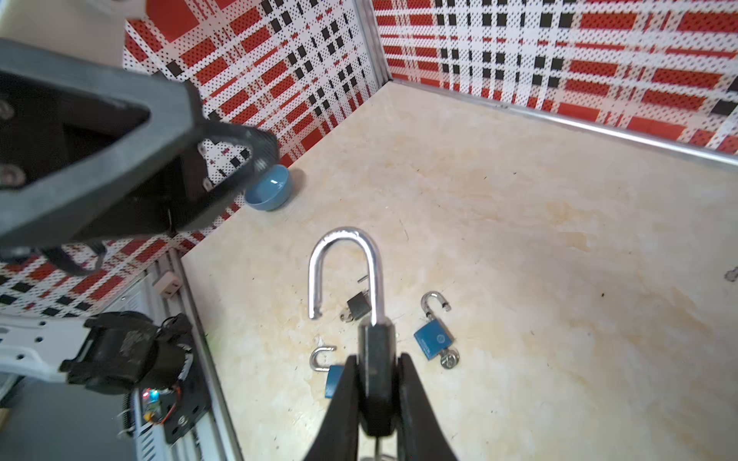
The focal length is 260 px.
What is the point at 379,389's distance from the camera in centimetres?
7.5

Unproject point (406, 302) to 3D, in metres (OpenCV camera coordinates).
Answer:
(0.049, 0.108, 0.385)

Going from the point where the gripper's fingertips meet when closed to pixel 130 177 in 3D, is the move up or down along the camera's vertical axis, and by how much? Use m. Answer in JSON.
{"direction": "up", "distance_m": 0.066}

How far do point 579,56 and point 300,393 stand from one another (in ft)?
2.21

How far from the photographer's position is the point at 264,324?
1.446ft

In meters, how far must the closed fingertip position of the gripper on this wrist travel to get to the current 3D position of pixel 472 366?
0.28

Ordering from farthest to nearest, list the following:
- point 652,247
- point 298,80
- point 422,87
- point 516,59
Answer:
1. point 422,87
2. point 298,80
3. point 516,59
4. point 652,247

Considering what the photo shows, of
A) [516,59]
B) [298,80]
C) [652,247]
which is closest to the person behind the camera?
[652,247]

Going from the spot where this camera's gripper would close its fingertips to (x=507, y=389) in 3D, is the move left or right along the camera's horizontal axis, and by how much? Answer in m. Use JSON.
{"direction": "right", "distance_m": 0.152}

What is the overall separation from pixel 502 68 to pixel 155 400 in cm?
85.9

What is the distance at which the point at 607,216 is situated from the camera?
362 mm

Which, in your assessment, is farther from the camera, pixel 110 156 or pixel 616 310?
pixel 616 310

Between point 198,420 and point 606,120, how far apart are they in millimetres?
823

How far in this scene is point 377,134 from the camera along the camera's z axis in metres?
0.64

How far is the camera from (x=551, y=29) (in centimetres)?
44.4

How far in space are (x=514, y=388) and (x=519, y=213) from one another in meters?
0.23

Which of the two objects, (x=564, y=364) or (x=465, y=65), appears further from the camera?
(x=465, y=65)

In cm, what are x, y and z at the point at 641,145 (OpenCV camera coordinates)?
(42.5, -11.9, 41.0)

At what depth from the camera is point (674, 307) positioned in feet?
0.94

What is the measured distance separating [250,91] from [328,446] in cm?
70.2

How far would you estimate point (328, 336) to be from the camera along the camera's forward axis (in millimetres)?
393

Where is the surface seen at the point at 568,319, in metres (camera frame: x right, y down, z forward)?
(0.235, 0.107, 0.312)

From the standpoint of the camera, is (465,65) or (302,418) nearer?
(302,418)

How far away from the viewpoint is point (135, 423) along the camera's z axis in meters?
0.41

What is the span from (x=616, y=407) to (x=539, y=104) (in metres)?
0.51

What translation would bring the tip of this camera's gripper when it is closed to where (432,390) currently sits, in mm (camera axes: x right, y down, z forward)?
(73, 139, 220)

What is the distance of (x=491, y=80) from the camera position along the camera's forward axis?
587mm
